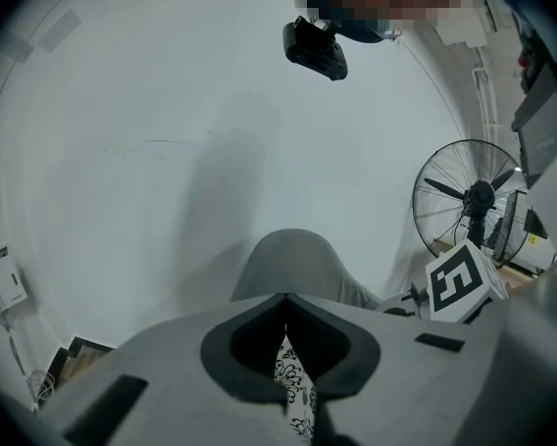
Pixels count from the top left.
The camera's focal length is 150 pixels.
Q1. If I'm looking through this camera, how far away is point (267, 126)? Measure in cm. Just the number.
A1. 39.8

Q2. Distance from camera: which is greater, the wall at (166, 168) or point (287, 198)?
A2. point (287, 198)

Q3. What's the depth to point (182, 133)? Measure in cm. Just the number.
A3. 33.1

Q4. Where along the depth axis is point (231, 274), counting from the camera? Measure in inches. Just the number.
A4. 18.9

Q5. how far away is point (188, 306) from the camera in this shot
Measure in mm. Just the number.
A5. 453

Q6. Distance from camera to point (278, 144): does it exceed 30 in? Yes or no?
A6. No

